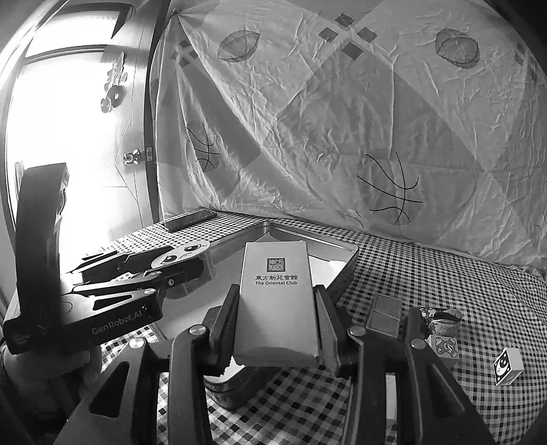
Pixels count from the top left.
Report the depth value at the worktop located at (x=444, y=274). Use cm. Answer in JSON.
{"estimate_cm": 30.6}
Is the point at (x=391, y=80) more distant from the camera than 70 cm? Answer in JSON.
{"estimate": false}
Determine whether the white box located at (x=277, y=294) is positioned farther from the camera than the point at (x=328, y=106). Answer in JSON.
{"estimate": false}
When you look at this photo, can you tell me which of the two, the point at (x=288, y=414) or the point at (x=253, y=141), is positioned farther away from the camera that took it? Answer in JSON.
{"estimate": "point at (x=253, y=141)"}
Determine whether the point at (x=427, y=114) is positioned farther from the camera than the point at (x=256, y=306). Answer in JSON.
{"estimate": true}
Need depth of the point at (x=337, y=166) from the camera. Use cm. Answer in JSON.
{"estimate_cm": 42.3}
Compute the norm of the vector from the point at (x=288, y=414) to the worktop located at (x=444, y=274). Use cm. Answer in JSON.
{"estimate_cm": 37.0}
